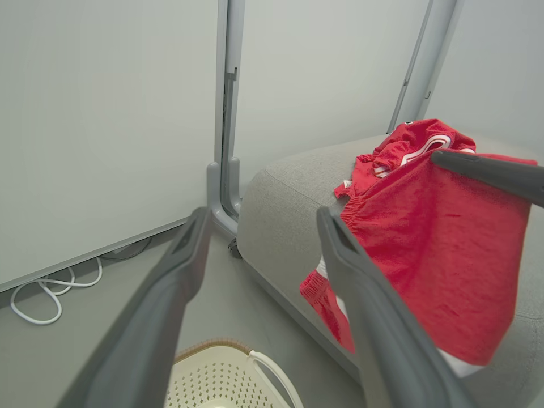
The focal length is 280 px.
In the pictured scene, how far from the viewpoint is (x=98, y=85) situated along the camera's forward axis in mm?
530

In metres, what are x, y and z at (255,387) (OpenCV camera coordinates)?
(-0.026, 0.287, 0.431)

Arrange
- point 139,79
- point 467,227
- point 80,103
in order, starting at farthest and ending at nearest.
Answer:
point 139,79, point 80,103, point 467,227

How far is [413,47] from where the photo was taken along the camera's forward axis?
1.282 metres

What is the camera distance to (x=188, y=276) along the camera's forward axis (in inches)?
3.19

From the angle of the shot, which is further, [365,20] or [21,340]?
[365,20]

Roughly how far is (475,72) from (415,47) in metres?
0.299

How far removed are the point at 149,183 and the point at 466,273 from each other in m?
0.698

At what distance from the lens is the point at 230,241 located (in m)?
0.895

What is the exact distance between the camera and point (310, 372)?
1.868 ft

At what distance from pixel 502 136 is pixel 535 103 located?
0.166 meters

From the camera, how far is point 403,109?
4.880ft

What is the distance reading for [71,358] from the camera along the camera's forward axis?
533mm

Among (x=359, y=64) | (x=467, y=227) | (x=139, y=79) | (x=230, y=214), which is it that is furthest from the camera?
(x=359, y=64)

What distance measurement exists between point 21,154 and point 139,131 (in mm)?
223

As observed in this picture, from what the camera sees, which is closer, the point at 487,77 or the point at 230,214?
the point at 230,214

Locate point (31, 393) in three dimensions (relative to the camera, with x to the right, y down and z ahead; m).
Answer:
(-0.428, 0.338, 0.471)

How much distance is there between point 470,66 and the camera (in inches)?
45.94

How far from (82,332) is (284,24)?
0.916m

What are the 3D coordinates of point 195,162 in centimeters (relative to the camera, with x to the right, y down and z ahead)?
(-21.4, -11.8, 77.4)

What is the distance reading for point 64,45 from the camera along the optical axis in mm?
466

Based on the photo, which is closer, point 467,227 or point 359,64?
point 467,227

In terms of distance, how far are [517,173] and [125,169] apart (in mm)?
694
